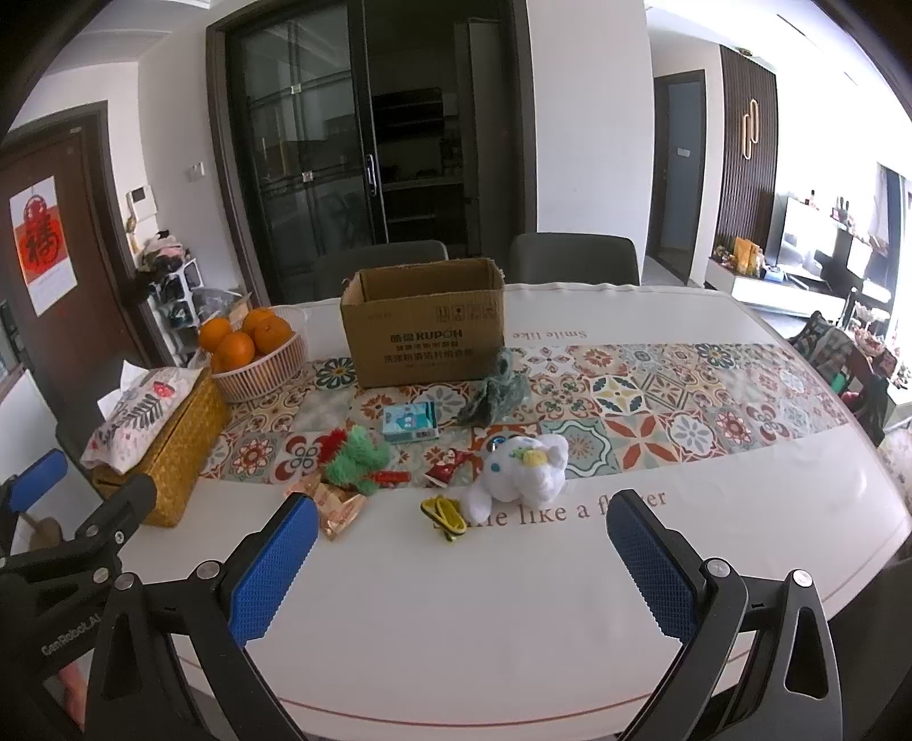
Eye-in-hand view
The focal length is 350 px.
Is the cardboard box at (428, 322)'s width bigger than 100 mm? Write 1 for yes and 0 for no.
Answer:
1
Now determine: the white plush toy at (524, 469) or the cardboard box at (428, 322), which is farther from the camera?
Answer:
the cardboard box
